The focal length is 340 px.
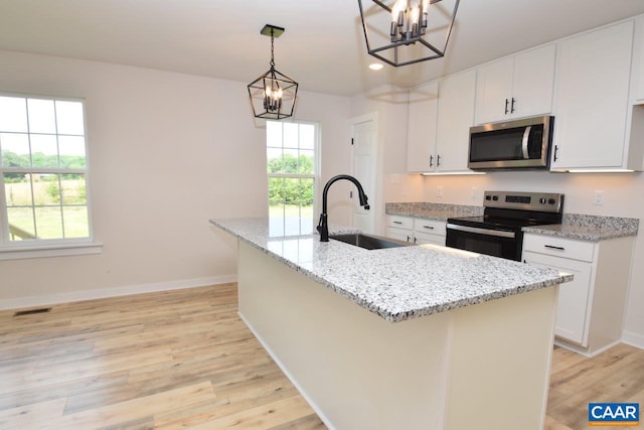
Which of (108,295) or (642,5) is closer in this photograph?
(642,5)

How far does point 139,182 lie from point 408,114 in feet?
10.4

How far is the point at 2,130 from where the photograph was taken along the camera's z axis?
314cm

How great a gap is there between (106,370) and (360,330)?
5.99 feet

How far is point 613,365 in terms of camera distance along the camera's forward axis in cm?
237

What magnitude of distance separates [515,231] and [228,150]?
3065 millimetres

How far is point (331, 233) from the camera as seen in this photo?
2299 millimetres

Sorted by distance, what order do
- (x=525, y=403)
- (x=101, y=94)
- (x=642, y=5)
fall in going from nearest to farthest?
(x=525, y=403) < (x=642, y=5) < (x=101, y=94)

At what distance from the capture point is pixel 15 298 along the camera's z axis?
10.7ft

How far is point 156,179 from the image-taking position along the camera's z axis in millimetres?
3709

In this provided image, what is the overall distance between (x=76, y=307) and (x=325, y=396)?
281 cm

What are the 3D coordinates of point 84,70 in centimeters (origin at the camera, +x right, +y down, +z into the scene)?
(-232, -140, 334)

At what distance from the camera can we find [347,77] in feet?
12.3

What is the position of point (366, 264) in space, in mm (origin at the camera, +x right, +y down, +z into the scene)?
(186, 205, 1420)

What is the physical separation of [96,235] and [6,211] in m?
0.75

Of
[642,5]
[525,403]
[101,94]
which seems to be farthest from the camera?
[101,94]

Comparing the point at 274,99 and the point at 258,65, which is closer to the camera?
the point at 274,99

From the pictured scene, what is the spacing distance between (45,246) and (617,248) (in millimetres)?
4905

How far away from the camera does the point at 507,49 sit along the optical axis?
9.68ft

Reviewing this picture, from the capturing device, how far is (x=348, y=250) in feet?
5.63

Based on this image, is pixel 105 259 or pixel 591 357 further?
pixel 105 259

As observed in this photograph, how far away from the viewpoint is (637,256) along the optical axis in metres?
2.59

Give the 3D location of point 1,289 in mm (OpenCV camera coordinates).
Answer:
(-3019, 701, 3221)
